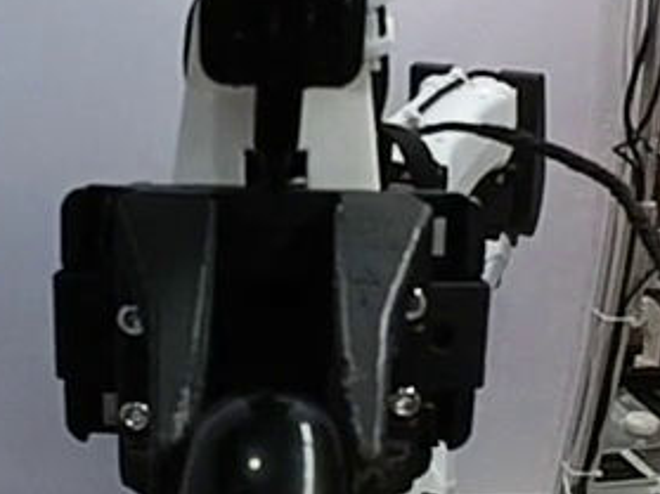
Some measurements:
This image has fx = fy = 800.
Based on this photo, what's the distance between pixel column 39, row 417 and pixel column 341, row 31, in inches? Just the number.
25.4
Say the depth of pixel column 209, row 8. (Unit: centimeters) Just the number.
15.9
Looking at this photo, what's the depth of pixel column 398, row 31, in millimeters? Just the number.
678
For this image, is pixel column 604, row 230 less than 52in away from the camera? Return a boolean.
true
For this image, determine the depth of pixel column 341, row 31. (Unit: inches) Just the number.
6.4
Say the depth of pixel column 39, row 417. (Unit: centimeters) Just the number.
70.9
